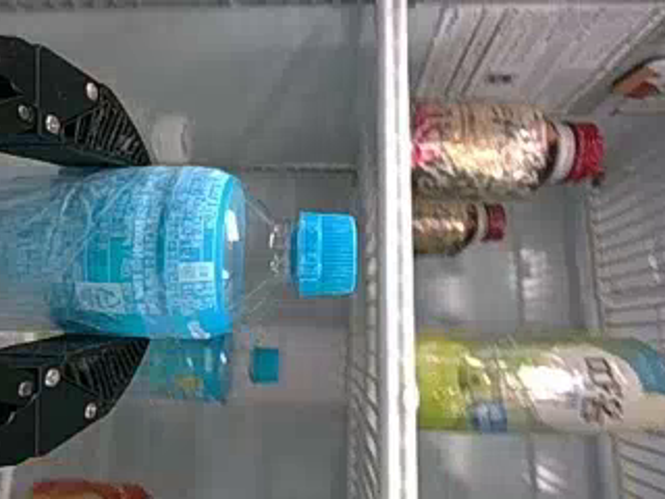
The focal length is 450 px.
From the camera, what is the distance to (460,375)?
246 millimetres

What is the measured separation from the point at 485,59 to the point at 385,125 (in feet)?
0.577

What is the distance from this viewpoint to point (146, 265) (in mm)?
149

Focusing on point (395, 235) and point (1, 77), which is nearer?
point (1, 77)

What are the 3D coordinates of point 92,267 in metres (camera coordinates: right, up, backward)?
(-0.080, -0.006, -0.145)

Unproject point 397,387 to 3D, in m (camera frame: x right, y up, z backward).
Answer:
(0.027, -0.059, -0.195)

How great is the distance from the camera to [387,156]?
21.4cm

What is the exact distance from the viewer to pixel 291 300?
54.5cm

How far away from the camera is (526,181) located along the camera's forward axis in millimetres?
277

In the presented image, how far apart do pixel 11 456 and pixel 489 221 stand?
1.321ft

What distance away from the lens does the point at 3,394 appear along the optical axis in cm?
10.2

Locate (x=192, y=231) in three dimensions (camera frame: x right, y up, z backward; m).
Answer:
(-0.048, 0.006, -0.149)

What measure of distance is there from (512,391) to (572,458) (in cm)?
35.9

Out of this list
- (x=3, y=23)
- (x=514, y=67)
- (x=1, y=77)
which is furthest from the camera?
(x=514, y=67)

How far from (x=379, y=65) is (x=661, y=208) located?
37.1 cm

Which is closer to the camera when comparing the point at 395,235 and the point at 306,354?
the point at 395,235

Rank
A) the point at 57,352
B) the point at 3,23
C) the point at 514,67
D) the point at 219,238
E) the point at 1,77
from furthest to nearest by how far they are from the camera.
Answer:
the point at 514,67
the point at 3,23
the point at 219,238
the point at 57,352
the point at 1,77

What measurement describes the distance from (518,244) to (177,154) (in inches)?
17.12

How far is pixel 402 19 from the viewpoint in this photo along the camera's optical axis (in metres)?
0.233

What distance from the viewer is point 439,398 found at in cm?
24.5

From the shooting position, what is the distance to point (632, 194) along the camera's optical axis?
49.1cm

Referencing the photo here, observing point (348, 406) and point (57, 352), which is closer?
point (57, 352)

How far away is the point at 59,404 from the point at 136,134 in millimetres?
100
